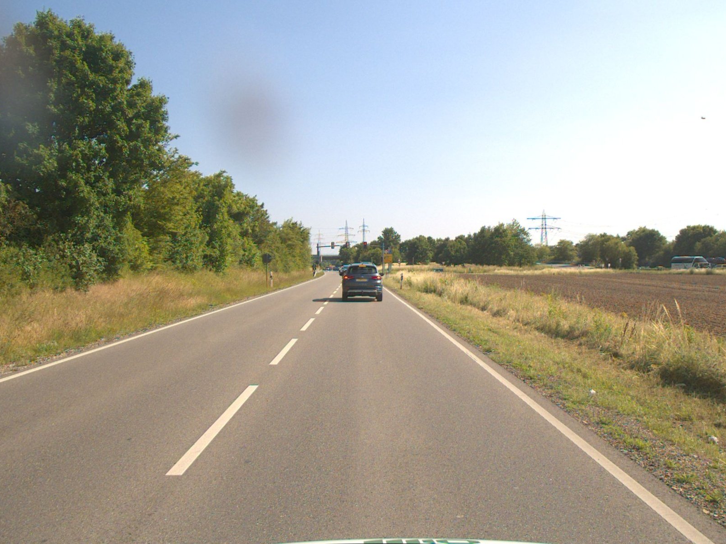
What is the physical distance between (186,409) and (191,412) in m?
0.21

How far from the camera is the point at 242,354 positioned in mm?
12655

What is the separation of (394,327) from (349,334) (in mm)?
2237

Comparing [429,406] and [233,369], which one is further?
[233,369]

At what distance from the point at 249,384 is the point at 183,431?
258 centimetres

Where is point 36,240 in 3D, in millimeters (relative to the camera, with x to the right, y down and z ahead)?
(-9928, -900, 22561)

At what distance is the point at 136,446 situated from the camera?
246 inches

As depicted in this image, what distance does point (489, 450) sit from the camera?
6.14 m

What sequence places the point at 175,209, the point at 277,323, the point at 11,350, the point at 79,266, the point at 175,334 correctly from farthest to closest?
the point at 175,209 → the point at 79,266 → the point at 277,323 → the point at 175,334 → the point at 11,350

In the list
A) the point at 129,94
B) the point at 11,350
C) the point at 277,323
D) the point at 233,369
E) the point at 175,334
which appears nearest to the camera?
the point at 233,369

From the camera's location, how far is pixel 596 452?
19.8 ft

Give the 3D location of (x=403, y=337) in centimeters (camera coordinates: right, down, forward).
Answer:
(87, 134, 1577)

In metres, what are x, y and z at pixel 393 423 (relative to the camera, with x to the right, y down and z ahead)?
(0.30, 1.42, 7.22)

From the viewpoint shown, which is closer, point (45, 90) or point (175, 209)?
point (45, 90)

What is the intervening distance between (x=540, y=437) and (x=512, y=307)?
17281 millimetres

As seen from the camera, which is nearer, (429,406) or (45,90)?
(429,406)

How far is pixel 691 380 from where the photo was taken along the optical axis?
9920mm

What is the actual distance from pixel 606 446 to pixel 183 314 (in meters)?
18.4

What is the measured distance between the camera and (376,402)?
8278 mm

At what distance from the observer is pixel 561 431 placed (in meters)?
6.85

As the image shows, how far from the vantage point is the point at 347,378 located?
395 inches

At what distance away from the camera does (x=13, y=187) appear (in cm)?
2224

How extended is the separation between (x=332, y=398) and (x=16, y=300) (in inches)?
492
